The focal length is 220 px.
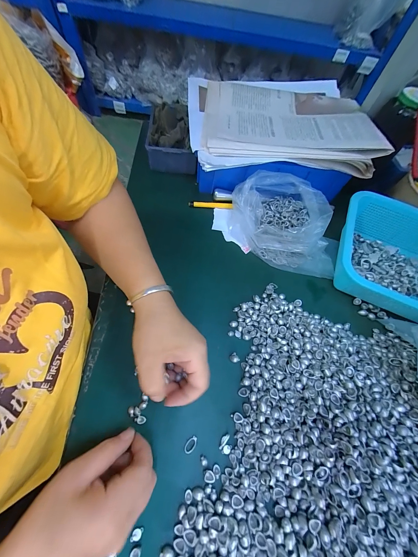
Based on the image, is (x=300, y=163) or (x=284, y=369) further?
(x=300, y=163)

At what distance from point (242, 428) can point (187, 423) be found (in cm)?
6.4

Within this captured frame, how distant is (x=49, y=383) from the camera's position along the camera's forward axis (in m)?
0.19

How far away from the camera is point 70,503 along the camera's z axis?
17.1 centimetres

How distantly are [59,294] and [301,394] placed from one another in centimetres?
29.7

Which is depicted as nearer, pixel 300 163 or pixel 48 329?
pixel 48 329

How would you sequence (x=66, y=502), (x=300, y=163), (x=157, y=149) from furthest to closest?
(x=157, y=149) → (x=300, y=163) → (x=66, y=502)

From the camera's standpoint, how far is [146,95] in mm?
1939

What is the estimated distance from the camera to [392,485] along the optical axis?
9.17 inches

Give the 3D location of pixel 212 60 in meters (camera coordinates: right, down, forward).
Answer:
(0.024, -1.757, 1.790)

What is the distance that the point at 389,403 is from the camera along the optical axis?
261 mm

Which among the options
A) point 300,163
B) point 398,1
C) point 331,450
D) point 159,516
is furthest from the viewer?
point 398,1

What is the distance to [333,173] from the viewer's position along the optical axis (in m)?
0.38

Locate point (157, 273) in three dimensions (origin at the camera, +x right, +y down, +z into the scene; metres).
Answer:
(-0.060, -0.006, 0.258)

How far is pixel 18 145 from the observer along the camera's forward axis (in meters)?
0.15

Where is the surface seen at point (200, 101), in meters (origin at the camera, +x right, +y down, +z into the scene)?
(-0.017, -0.344, 0.430)

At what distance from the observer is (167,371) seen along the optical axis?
0.691 feet

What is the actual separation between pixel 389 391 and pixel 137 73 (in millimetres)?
2681

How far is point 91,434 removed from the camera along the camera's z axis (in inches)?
9.63

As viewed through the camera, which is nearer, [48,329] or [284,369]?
[48,329]

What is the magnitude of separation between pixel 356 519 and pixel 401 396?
0.14 metres

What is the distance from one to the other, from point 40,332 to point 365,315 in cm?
41.6

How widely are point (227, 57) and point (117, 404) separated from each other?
2.31 m
